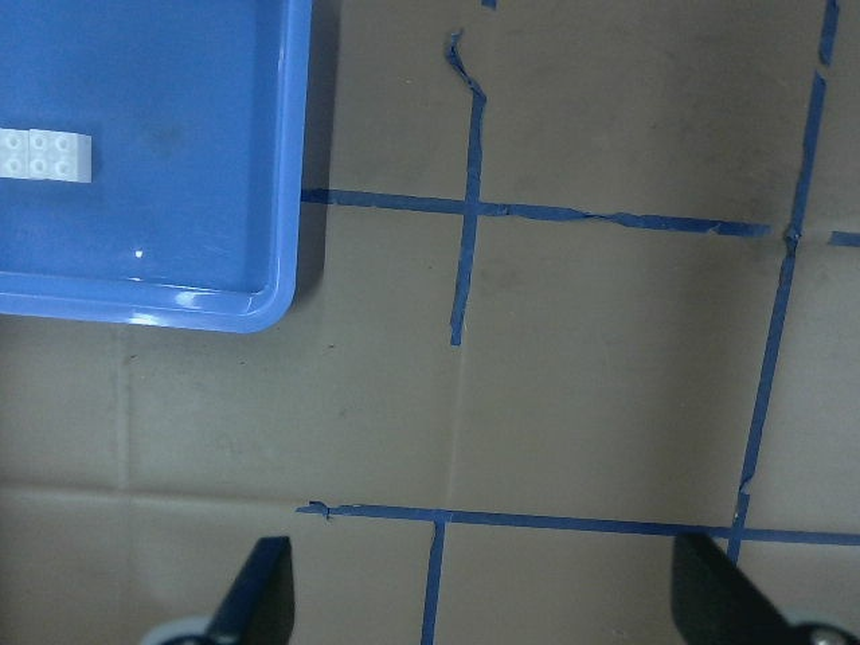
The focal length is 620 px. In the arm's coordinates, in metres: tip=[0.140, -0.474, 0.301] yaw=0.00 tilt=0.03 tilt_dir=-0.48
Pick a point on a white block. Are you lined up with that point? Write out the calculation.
White block: pixel (14, 140)
Spot straight below the gripper: (440, 349)
Gap right in the image ≈ -0.281 m
Gap up in the image ≈ 0.152 m
Image right, in the arm's axes = (cos(yaw), sin(yaw)) = (cos(0.00), sin(0.00)) = (1.000, 0.000)
Image up, in the arm's axes = (-sin(yaw), cos(yaw)) = (0.000, 1.000)
Move = gap right · image right + gap up · image up = -0.281 · (1.000, 0.000) + 0.152 · (0.000, 1.000) = (-0.281, 0.152) m
New position = tip + move = (0.140, -0.474) + (-0.281, 0.152) = (-0.141, -0.322) m
Length of the move = √((-0.281)² + 0.152²) = 0.319 m
Lined up (within 0.02 m)? 0.319 ≥ 0.02, so no
